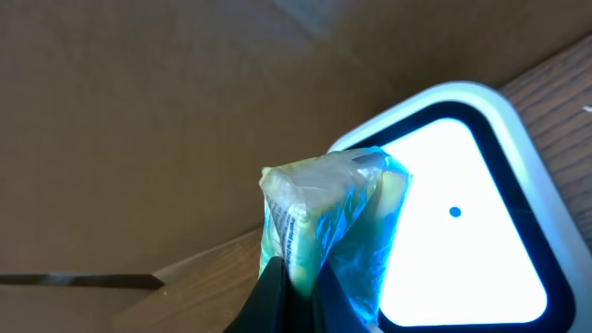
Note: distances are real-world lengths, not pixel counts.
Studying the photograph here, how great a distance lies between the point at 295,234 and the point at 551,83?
17.9cm

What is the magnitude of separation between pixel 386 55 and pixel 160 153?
16.7cm

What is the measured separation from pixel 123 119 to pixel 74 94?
28 millimetres

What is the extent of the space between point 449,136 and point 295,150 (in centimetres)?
13.2

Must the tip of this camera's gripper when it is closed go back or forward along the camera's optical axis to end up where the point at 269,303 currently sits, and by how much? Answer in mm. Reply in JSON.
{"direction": "back", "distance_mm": 30}

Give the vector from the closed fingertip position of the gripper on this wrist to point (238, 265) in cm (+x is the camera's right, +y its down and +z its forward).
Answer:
(-6.8, 8.0, 25.5)

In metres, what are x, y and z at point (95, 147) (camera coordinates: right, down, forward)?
(-0.139, -0.014, 0.207)

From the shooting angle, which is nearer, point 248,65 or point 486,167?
point 486,167

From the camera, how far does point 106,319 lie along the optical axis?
2.099ft

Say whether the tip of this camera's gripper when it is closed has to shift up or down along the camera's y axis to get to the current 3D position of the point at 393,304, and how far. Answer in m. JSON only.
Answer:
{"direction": "down", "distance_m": 0.026}

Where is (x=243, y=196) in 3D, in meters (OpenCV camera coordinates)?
(-0.053, 0.029, 0.299)

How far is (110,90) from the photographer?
0.535 feet

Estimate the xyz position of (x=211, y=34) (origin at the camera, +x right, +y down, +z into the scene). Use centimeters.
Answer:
(-4.0, -6.2, 14.0)

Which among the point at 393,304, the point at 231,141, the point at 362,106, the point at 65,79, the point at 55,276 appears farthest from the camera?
the point at 55,276

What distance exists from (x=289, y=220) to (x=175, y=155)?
0.171 m

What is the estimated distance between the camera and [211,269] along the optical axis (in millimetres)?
395

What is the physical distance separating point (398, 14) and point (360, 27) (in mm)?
18

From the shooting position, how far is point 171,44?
143 millimetres

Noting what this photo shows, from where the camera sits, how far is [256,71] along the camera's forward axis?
16.2 cm

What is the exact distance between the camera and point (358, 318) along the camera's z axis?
0.060m

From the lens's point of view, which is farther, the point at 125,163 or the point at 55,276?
the point at 55,276

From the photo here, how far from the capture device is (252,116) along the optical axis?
194 millimetres

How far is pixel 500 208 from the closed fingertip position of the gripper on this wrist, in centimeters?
7.6

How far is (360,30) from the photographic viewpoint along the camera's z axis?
0.479ft

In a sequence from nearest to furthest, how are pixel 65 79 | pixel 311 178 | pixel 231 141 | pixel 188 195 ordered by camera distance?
1. pixel 311 178
2. pixel 65 79
3. pixel 231 141
4. pixel 188 195

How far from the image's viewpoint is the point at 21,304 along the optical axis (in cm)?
57.2
